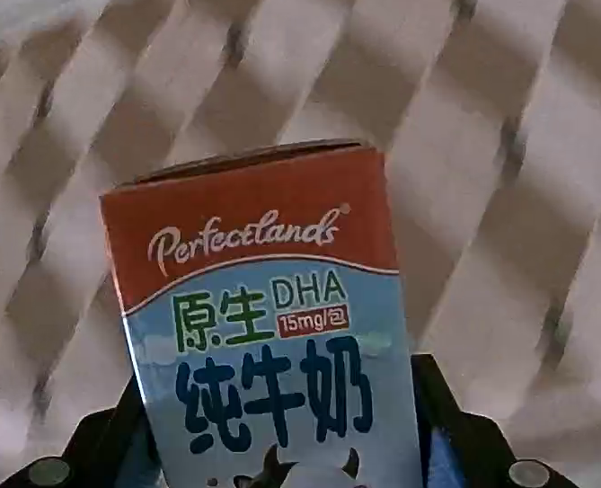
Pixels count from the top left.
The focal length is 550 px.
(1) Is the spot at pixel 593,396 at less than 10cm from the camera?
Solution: nope
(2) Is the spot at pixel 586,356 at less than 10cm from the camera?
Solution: nope
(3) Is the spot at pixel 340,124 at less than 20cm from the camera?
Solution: nope
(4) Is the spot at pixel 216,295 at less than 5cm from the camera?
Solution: nope
